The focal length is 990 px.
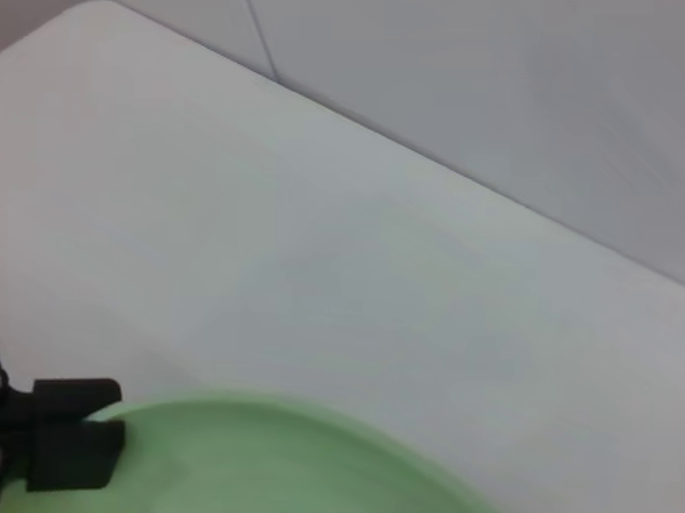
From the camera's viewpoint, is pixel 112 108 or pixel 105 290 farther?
pixel 112 108

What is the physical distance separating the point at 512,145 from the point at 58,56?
377 mm

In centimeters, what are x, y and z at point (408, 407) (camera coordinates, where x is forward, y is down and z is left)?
(43.8, 6.7, -2.9)

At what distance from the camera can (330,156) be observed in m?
0.570

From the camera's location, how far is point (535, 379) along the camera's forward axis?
433 mm

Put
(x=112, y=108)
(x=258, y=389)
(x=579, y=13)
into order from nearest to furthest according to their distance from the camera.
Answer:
(x=579, y=13) → (x=258, y=389) → (x=112, y=108)

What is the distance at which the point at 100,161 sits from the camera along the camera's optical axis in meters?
0.617

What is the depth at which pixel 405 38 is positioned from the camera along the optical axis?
0.489 metres

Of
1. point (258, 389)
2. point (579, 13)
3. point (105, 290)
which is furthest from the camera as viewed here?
point (105, 290)

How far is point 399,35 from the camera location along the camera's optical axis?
0.492m

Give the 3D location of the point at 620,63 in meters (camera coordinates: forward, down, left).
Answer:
(0.385, -0.075, -0.108)

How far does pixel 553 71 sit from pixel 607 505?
0.591 ft

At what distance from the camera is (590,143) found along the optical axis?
432mm

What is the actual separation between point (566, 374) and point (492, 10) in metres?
0.160

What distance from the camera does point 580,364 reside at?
1.419ft

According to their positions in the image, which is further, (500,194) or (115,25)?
(115,25)

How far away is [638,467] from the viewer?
393 millimetres

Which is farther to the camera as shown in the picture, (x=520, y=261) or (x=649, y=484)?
(x=520, y=261)

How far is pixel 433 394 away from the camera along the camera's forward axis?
0.440 meters

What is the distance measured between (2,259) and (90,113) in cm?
12.8

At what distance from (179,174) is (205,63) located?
0.358 ft

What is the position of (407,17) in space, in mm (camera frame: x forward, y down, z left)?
(476, -114, -31)

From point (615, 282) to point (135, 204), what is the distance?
27.8 centimetres
